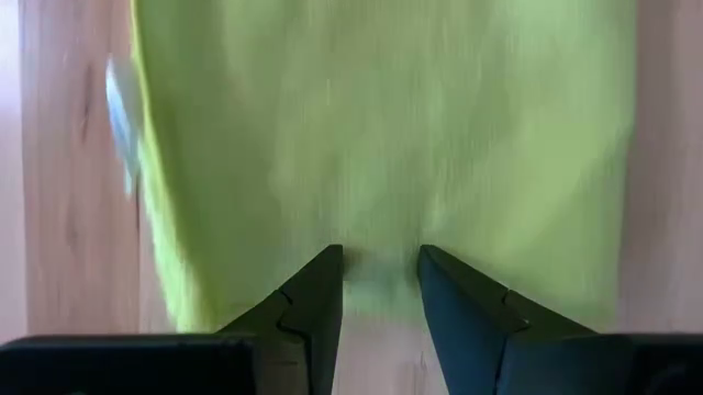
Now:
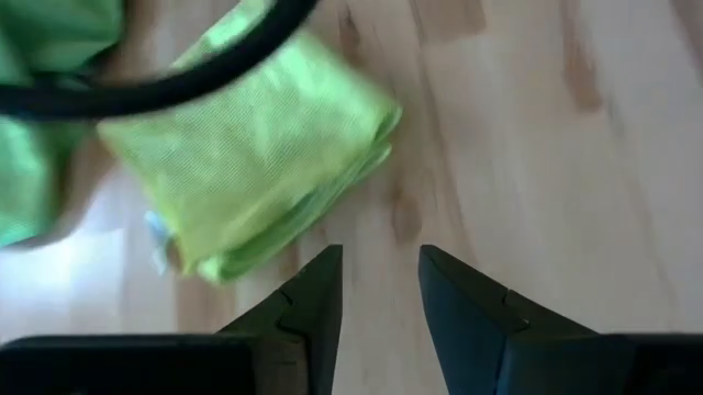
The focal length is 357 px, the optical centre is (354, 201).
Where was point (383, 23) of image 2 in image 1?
out of view
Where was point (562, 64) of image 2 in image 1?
out of view
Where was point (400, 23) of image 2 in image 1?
out of view
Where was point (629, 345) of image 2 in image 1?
on the gripper
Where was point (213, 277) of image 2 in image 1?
moved
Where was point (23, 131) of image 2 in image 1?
out of view
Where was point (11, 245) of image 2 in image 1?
out of view
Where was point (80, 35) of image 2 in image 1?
out of view
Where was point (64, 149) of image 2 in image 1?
out of view
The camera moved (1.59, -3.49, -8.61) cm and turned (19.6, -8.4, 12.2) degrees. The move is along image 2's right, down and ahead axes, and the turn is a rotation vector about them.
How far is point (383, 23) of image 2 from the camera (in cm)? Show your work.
Same point in image 1: out of view, so can't triangulate
Depth by eye ≈ 22.6 cm
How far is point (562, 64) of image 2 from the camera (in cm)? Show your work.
Same point in image 1: out of view, so can't triangulate
Depth by eye ≈ 19.4 cm
